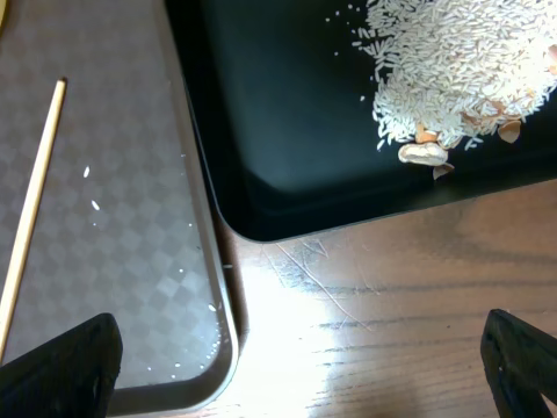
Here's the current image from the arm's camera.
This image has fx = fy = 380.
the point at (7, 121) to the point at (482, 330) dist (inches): 13.3
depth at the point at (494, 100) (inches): 8.2
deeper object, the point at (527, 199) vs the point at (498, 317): point at (527, 199)
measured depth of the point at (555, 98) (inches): 8.2
